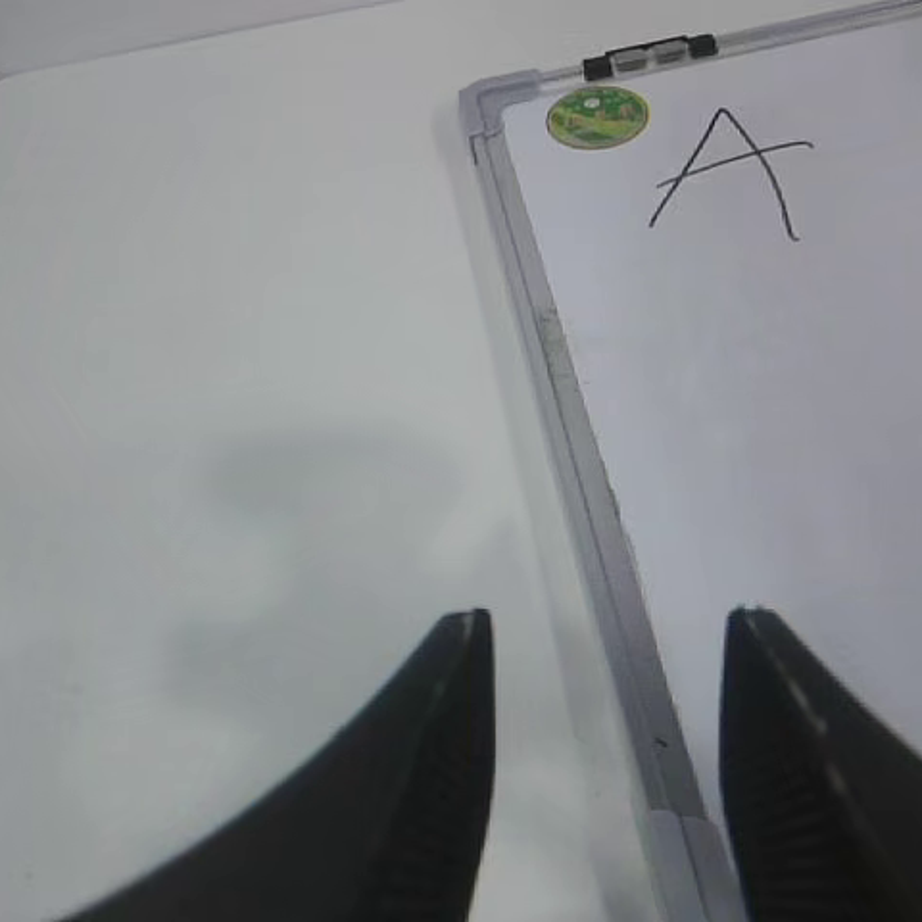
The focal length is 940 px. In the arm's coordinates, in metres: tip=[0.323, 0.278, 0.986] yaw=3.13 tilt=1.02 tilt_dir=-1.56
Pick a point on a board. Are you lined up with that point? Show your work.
Board: pixel (873, 369)
Going straight down, the gripper lands: below the picture
Error right in the picture: about 0.107 m
Error up in the picture: about 0.221 m
Picture right, in the arm's axes = (cos(yaw), sin(yaw)) = (cos(3.13), sin(3.13)) = (-1.000, 0.012)
Picture up, in the arm's axes = (-sin(yaw), cos(yaw)) = (-0.012, -1.000)
Move = error right * picture right + error up * picture up = 0.107 * (-1.000, 0.012) + 0.221 * (-0.012, -1.000) = (-0.110, -0.220) m
Goal = tip + move = (0.323, 0.278) + (-0.110, -0.220) = (0.213, 0.058) m
Length of the move = sqrt((-0.110)^2 + (-0.220)^2) = 0.246 m
Lined up (within 0.02 m)? 0.246 >= 0.02, so no
